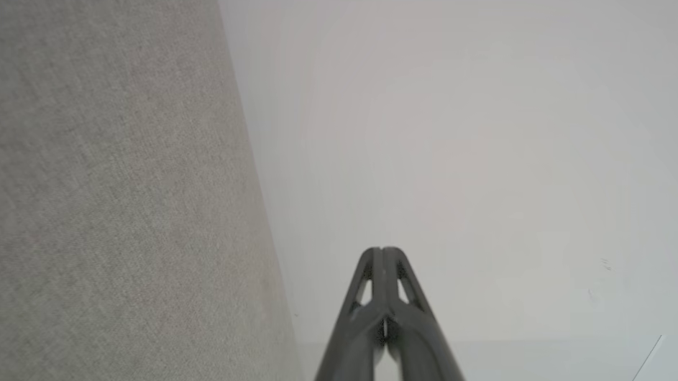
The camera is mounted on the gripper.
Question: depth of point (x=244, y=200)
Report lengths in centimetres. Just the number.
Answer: 37.7

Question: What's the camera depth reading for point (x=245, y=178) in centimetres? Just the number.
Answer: 38.9

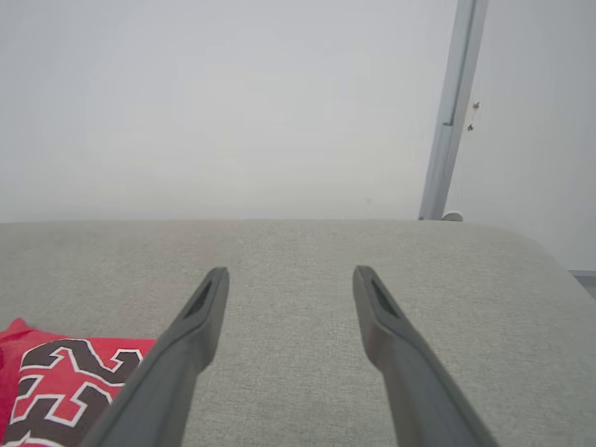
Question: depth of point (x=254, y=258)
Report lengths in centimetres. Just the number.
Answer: 37.7

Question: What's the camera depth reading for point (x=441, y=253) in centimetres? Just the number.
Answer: 38.5

